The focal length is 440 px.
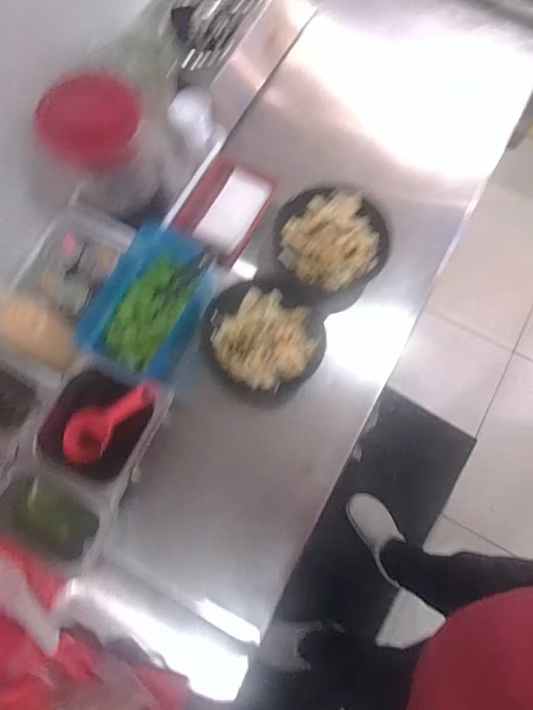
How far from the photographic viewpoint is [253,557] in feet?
2.129

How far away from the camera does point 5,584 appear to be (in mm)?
599

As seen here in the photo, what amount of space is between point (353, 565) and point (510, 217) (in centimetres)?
130.0

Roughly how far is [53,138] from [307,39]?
3.975ft

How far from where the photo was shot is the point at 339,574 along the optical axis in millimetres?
1294

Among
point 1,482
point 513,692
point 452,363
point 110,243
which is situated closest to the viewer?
point 513,692

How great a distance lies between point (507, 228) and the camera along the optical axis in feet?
5.085

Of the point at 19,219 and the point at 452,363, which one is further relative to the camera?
the point at 452,363

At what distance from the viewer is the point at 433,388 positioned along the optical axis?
5.112 feet

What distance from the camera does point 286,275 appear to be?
0.690 m

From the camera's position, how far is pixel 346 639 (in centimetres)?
127.8

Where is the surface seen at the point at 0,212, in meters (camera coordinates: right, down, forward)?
(-0.390, -0.209, 0.642)

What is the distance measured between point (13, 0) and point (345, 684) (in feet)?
5.332

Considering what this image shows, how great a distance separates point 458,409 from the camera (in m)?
1.543

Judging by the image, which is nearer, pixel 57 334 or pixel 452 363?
pixel 57 334

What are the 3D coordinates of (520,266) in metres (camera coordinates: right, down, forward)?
(0.895, -0.312, 1.543)

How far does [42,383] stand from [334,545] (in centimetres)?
98.7

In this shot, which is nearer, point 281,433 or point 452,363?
point 281,433

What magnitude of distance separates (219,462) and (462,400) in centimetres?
114.3

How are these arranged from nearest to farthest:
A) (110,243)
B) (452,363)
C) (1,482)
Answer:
(1,482)
(110,243)
(452,363)

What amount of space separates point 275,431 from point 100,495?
0.874 ft

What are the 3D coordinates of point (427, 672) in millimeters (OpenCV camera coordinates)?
(163, 321, 443)

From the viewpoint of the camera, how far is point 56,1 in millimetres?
556
